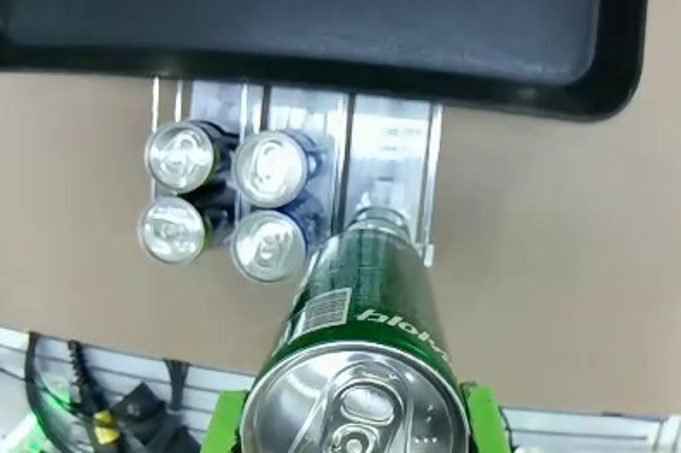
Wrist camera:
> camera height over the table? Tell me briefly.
The camera is 556mm above the table.
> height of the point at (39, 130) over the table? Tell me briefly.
The point at (39, 130) is 0mm above the table.
